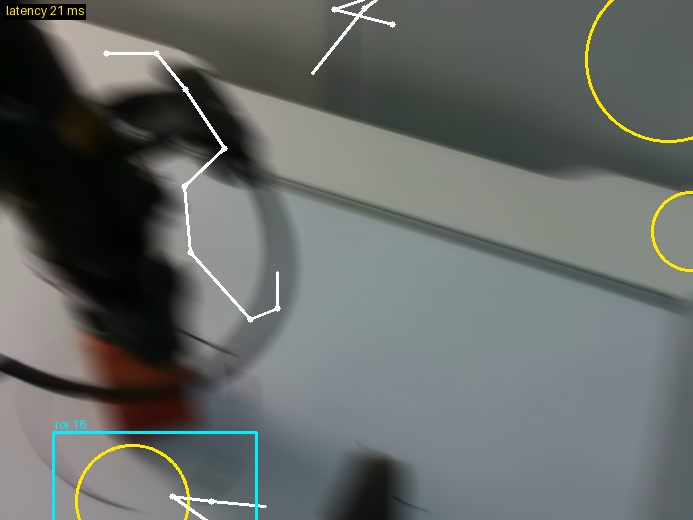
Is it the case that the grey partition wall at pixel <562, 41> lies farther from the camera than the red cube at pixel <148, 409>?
Yes
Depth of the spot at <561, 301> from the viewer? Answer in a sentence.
Its depth is about 63.9cm.
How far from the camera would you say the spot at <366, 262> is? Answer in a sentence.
It's 65.9cm away.
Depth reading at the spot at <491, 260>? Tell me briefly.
Around 66.6cm.
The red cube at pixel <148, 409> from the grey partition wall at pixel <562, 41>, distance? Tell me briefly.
46.3cm
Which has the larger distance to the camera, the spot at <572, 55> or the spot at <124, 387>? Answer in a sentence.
The spot at <572, 55> lies farther out.
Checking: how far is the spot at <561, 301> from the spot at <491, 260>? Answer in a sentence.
I'd say 6.3cm.
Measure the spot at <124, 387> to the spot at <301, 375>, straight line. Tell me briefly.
Close to 12.9cm.
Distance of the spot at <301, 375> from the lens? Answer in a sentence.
The camera is 58.0cm from the spot at <301, 375>.
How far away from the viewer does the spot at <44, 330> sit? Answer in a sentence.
I'd estimate 60.1cm.
